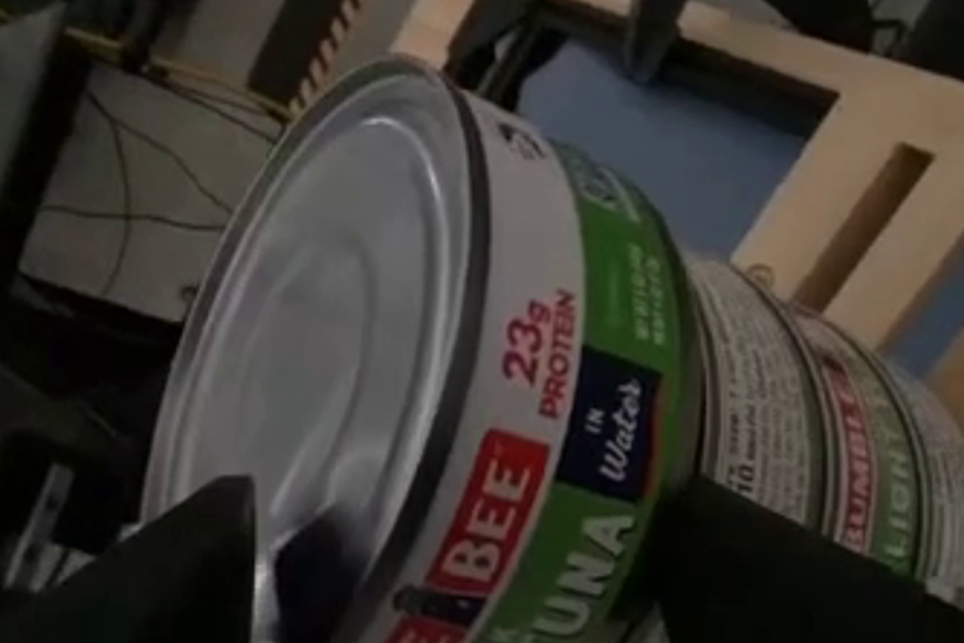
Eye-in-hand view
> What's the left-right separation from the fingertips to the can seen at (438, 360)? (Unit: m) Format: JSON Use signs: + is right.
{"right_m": -0.004}
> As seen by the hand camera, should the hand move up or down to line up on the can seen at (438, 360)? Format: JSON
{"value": "up"}
